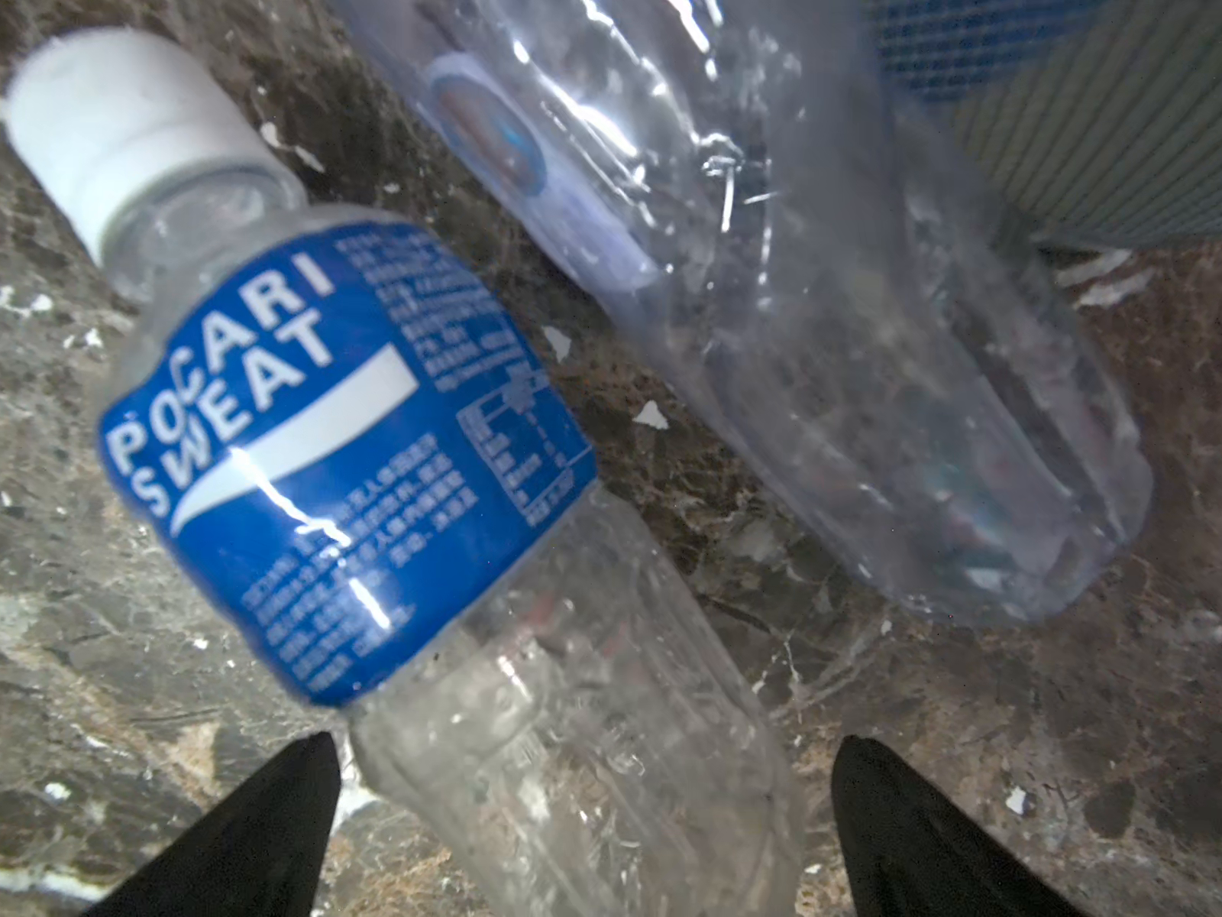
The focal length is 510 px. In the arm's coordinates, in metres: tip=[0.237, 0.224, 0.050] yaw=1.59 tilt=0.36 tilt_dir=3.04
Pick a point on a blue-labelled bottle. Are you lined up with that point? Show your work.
Blue-labelled bottle: pixel (363, 444)
Spot straight below the gripper: (568, 664)
Offset right in the image ≈ -0.027 m
Offset up in the image ≈ 0.057 m
Image right, in the arm's axes = (cos(yaw), sin(yaw)) = (cos(1.59), sin(1.59)) = (-0.019, 1.000)
Image up, in the arm's axes = (-sin(yaw), cos(yaw)) = (-1.000, -0.019)
Move = offset right × image right + offset up × image up = -0.027 × (-0.019, 1.000) + 0.057 × (-1.000, -0.019) = (-0.056, -0.028) m
Goal = tip + move = (0.237, 0.224) + (-0.056, -0.028) = (0.181, 0.196) m
Distance to move = √((-0.056)² + (-0.028)²) = 0.063 m
Lined up (within 0.02 m)? 0.063 ≥ 0.02, so no
